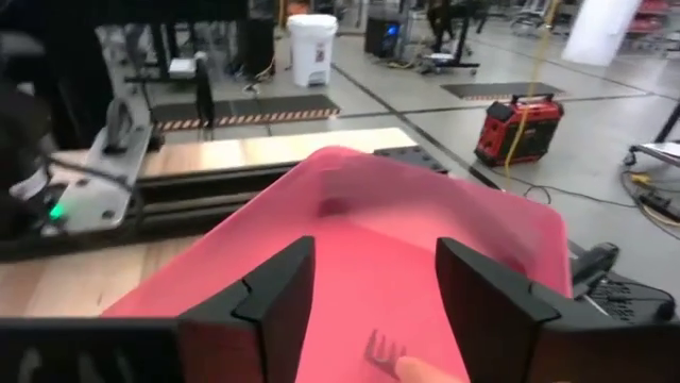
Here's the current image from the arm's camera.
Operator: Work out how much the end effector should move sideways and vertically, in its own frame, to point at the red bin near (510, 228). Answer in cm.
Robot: 10.7 right, 5.2 down
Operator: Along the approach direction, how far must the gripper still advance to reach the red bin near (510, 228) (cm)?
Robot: 12.2
